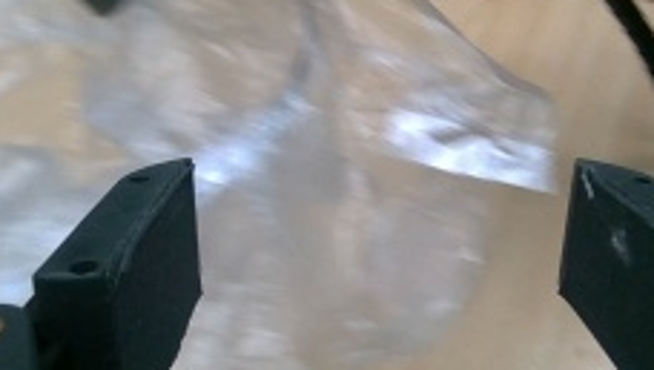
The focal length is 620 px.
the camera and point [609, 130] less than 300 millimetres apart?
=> No.
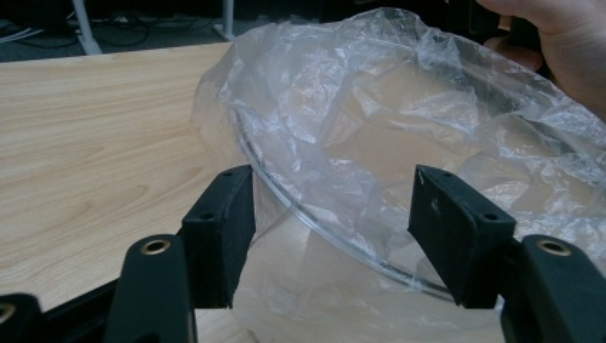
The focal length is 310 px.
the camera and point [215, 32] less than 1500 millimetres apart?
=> No.
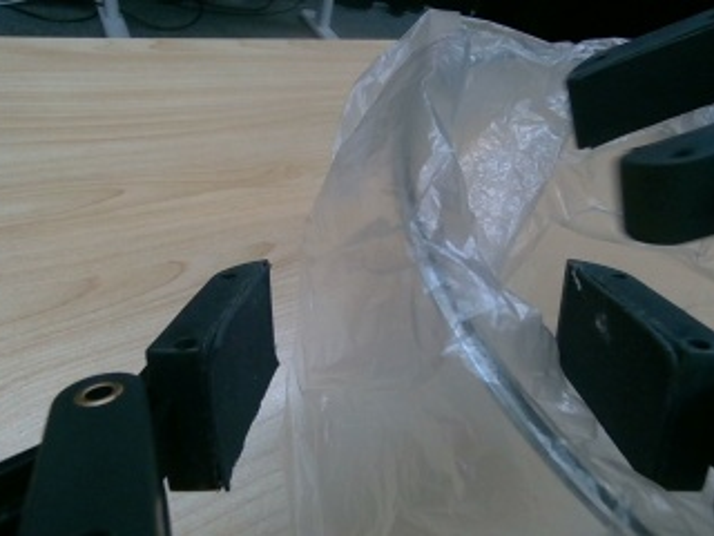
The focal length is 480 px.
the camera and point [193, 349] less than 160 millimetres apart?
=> Yes.
